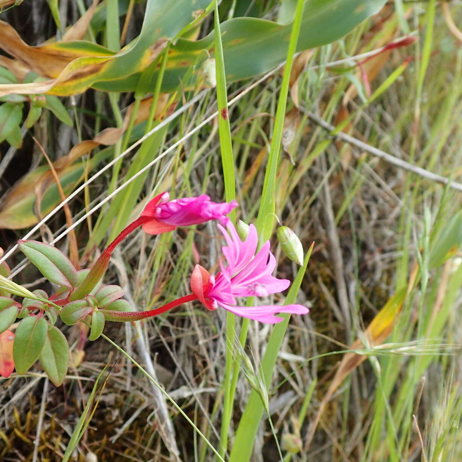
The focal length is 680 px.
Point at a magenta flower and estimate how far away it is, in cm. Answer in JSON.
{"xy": [243, 279], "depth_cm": 18.7}
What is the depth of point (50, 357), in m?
0.194
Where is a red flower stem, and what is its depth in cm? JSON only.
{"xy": [147, 312], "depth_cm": 18.4}
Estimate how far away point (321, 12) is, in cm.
25.0
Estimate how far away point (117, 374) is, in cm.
27.0
